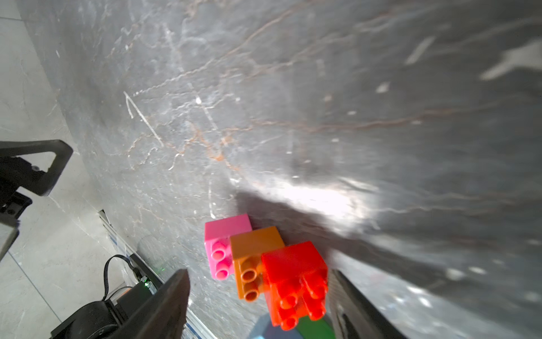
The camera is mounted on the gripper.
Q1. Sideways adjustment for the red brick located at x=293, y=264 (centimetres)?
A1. Right 1.7 centimetres.

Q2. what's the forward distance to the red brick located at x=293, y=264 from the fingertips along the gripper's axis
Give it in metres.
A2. 0.007 metres.

